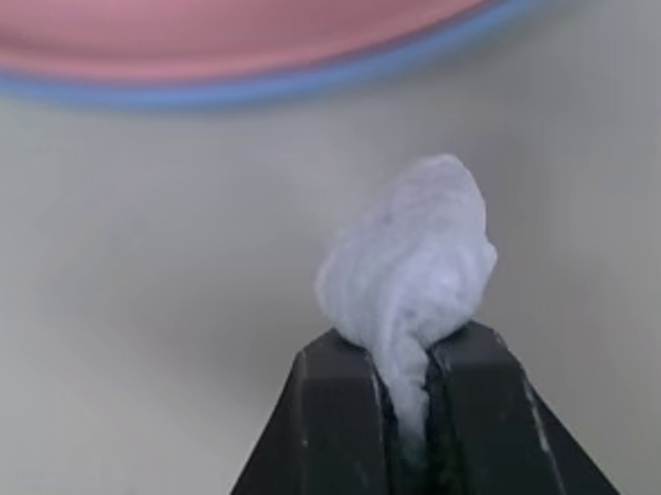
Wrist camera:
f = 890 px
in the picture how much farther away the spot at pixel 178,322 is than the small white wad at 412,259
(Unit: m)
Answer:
0.054 meters
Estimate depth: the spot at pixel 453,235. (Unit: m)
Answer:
0.090 meters
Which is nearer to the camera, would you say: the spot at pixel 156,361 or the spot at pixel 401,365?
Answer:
the spot at pixel 401,365
